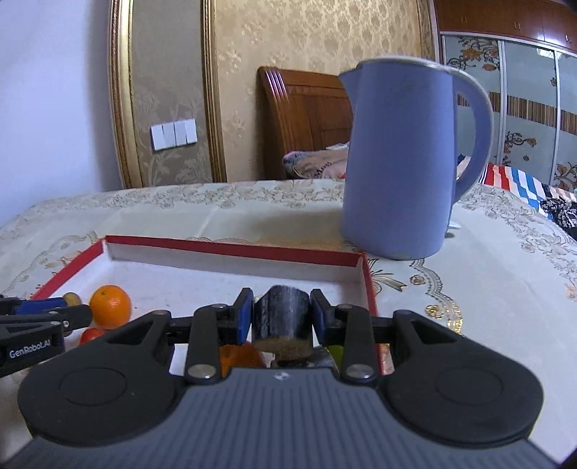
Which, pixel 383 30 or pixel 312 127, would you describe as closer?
pixel 312 127

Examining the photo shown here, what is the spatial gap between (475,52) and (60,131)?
379.4 centimetres

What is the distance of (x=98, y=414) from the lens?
0.115 feet

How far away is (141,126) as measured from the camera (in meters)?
0.789

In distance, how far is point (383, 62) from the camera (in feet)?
0.753

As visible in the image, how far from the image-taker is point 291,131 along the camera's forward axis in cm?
111.7

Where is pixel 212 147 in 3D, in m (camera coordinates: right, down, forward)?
(-0.268, -0.317, 0.995)

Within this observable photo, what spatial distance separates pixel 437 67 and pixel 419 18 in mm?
2718

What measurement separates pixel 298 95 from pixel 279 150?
29.4cm

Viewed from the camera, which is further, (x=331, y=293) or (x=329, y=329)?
(x=331, y=293)

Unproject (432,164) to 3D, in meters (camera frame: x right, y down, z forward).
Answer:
(0.165, -0.070, 0.254)

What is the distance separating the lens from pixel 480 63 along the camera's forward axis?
2044mm

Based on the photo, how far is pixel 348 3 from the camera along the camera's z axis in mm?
1224

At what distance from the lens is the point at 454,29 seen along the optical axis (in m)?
2.047

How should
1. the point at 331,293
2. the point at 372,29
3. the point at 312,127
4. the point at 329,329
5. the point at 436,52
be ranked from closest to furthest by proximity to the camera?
the point at 329,329, the point at 331,293, the point at 312,127, the point at 372,29, the point at 436,52

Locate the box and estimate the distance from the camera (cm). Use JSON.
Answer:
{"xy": [234, 249], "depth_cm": 26.6}

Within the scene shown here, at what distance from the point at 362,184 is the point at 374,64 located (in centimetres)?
14.1

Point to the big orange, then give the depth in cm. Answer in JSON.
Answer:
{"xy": [110, 306], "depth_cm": 19.0}

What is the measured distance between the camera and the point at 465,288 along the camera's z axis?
0.231 meters
